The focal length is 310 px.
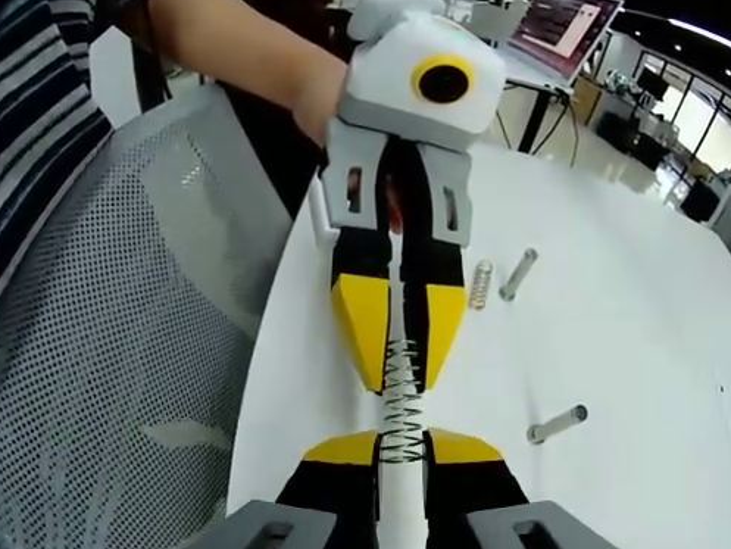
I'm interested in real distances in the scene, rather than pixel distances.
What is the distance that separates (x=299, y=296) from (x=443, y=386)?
0.14 m

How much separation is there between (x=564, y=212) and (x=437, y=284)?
15.06 inches

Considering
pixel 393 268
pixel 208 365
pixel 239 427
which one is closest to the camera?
pixel 239 427

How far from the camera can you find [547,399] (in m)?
0.21

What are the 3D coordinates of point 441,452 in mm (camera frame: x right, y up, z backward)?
(23, -55, -82)

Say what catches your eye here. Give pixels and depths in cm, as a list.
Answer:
- bare pin (518,274): 25.1 cm
- coil-wrapped pin (483,280): 28.2 cm

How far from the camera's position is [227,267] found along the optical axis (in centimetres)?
24.6

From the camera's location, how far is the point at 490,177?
43.1 centimetres

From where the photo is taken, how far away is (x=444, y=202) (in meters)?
0.15

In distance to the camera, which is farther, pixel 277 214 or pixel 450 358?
pixel 277 214

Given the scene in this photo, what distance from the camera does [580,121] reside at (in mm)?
3551

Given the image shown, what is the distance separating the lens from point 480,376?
0.725 feet

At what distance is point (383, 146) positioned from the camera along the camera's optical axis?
0.15 m

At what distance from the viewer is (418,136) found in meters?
0.15

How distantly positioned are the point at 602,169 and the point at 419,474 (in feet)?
11.86

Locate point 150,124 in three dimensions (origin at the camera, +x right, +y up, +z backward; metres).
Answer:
(-0.156, 0.110, -0.166)

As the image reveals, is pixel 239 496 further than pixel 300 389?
No

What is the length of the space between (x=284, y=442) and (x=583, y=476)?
22.8cm
